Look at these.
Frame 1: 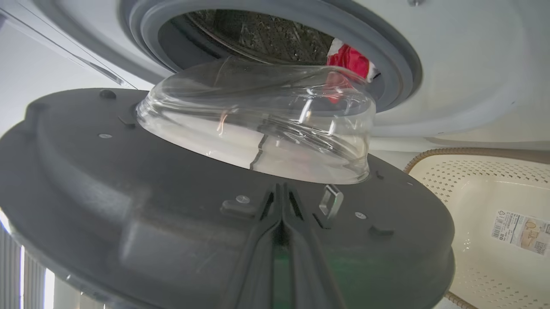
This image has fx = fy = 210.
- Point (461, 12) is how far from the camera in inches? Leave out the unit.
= 3.9
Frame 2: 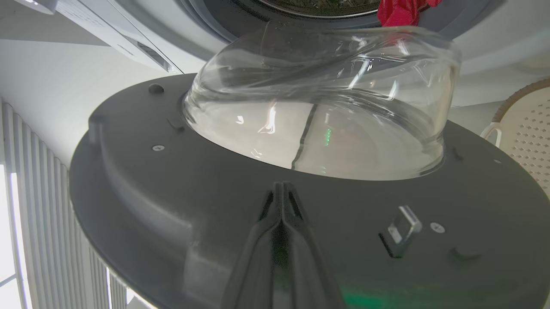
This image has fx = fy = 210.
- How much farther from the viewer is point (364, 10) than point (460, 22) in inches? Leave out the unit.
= 3.8
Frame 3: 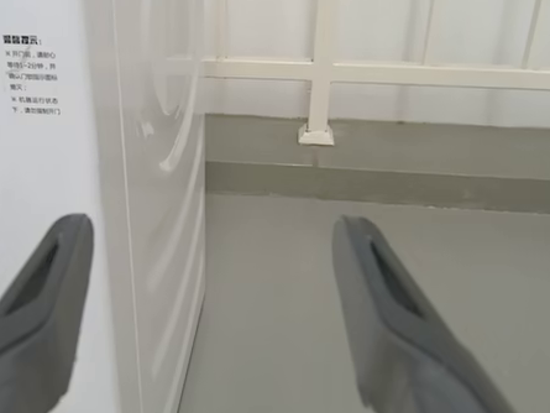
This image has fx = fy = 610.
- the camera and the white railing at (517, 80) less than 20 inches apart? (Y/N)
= N.
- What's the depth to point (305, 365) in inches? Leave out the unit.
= 33.3
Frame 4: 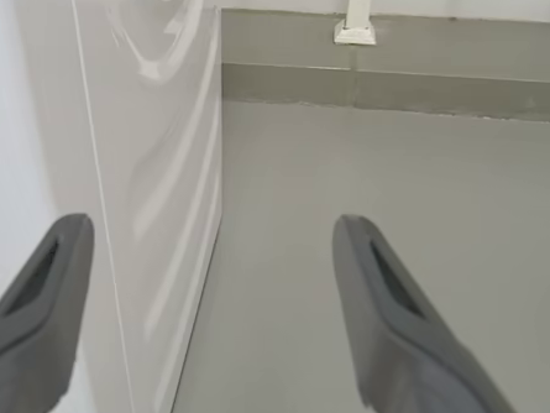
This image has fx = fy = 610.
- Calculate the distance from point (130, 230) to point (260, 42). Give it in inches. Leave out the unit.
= 33.9
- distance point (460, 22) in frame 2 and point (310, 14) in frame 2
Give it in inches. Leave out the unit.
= 7.9
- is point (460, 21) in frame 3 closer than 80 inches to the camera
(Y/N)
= Y.
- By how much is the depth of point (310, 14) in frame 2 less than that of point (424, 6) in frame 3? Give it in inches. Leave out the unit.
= 38.9
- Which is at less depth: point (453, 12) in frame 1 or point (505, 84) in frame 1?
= point (453, 12) in frame 1
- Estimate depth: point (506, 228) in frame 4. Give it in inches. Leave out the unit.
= 34.0
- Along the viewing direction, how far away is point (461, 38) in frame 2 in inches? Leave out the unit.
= 9.7
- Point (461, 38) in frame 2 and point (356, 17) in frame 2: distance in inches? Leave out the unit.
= 6.0
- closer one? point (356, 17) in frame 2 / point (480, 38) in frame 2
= point (480, 38) in frame 2
